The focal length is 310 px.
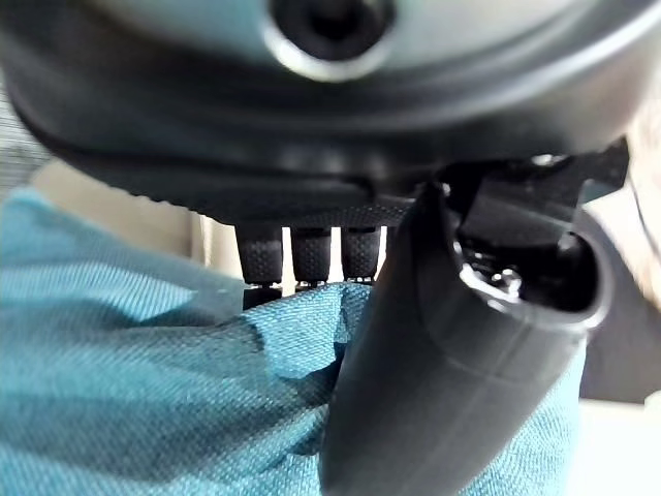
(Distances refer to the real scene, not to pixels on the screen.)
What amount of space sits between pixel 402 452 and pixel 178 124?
0.092 metres

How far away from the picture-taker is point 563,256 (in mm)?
65

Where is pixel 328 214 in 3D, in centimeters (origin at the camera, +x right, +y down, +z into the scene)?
(-0.5, -1.3, 8.9)

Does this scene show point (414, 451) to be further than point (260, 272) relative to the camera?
No

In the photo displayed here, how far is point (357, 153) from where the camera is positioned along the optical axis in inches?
2.36

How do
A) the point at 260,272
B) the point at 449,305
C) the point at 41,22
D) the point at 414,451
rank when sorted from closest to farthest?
the point at 41,22 → the point at 449,305 → the point at 414,451 → the point at 260,272

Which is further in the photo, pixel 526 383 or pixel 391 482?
pixel 391 482

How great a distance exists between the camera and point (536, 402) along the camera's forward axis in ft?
0.225

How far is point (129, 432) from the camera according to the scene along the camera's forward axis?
9.3 centimetres

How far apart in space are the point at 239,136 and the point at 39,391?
11.0 cm

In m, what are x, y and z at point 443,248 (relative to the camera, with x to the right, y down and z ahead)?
(0.019, -0.002, 0.060)

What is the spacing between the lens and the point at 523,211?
63mm

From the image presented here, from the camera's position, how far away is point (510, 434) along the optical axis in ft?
0.248

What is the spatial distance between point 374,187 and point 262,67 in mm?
33

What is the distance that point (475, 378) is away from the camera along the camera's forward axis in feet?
0.204

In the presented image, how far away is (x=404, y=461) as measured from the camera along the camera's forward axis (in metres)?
0.086

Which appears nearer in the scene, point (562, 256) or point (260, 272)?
point (562, 256)

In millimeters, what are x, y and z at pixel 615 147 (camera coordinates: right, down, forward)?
(55, -23, 64)

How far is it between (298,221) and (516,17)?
0.067m

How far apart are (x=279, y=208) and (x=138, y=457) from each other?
82 mm

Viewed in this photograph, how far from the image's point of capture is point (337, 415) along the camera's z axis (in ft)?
0.303

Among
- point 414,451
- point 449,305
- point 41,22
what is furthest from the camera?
point 414,451
